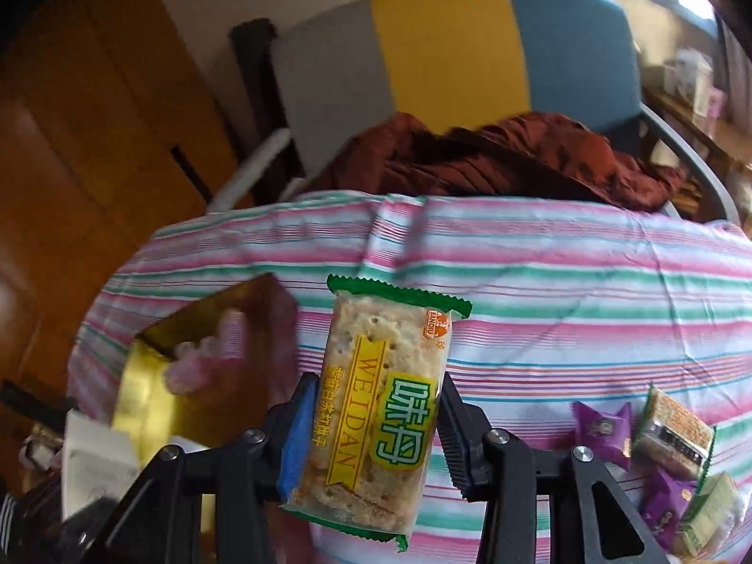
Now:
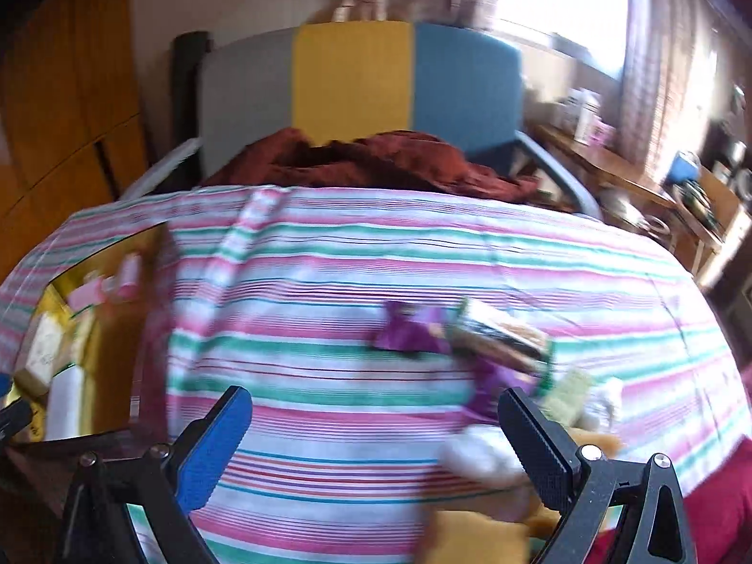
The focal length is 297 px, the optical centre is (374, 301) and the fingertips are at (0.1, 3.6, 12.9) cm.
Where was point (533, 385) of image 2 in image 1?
[690, 501]
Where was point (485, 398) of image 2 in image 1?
[650, 523]
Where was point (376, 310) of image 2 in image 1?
[563, 406]
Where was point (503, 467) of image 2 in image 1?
out of view
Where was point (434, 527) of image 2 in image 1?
out of view
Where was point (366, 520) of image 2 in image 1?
out of view
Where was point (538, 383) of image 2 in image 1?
[694, 496]
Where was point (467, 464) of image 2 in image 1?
out of view
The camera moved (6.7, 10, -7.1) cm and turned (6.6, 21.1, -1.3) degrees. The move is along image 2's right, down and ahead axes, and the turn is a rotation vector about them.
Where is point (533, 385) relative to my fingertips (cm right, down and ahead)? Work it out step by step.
Match in image 1: (690, 501)
Lens distortion: too large to triangulate
Estimated depth ≈ 21.0 cm
Right of the camera ≈ 13.0 cm
Down from the camera ≈ 6.9 cm
Offset = (right, down, depth) - fingertips = (13.0, 6.9, 21.0) - (0.1, 3.6, 12.9) = (12.9, 3.3, 8.1) cm
If I closed now, would that point be between the fingertips? no
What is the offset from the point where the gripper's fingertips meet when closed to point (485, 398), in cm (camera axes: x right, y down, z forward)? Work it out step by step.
Match in image 1: (650, 523)
Lens distortion: too large to triangulate
Estimated depth ≈ 20.4 cm
Right of the camera ≈ 8.4 cm
Down from the camera ≈ 7.3 cm
Offset = (right, down, depth) - fingertips = (8.4, 7.3, 20.4) - (0.1, 3.6, 12.9) = (8.3, 3.7, 7.5) cm
If I closed now, would that point be between the fingertips? no
